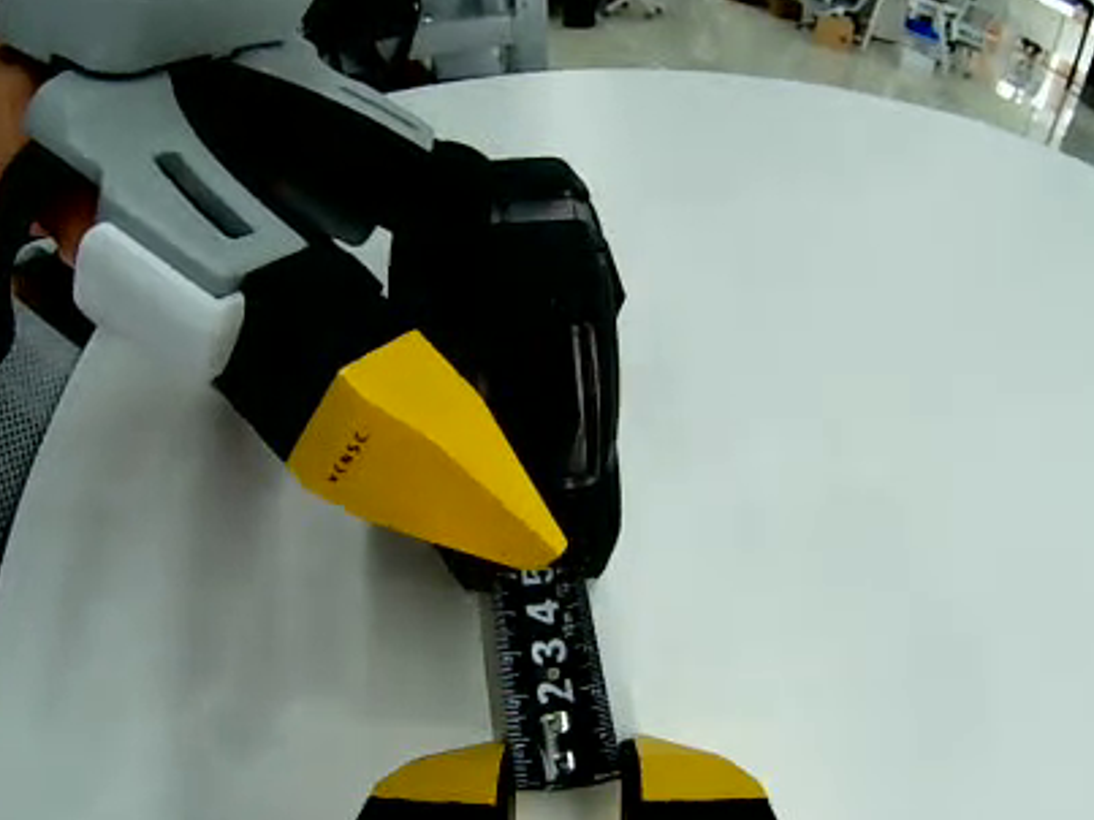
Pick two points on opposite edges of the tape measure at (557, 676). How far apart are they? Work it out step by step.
True span ~ 2.2 cm
Endpoints: (501, 684), (601, 670)
Apparent span = sqrt((601 - 501)**2 + (684 - 670)**2) = 101 px
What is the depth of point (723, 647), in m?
0.143
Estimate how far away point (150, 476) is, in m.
0.170
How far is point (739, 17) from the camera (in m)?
3.196
